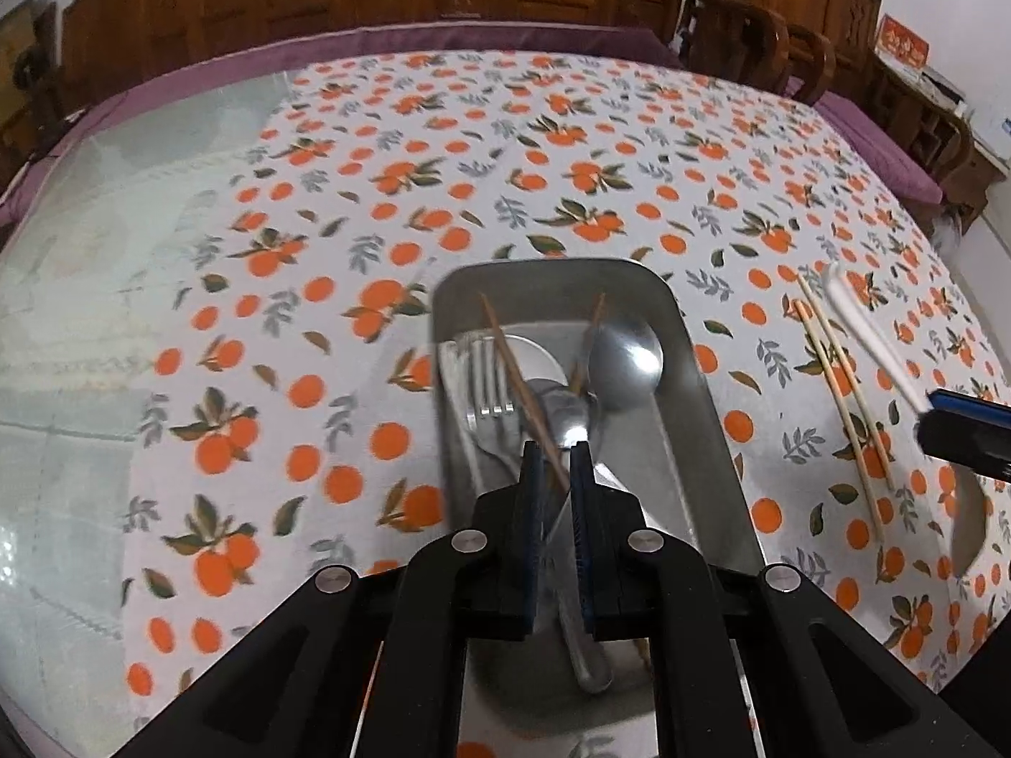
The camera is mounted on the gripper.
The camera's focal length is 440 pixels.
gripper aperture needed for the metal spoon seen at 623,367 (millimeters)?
That'd be about 40 millimeters.

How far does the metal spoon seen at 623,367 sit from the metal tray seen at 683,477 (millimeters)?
Somewhere around 68 millimeters.

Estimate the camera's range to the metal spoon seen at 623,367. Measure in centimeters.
I'd estimate 23.2 centimeters.

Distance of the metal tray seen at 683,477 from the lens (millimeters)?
It's 222 millimeters away.

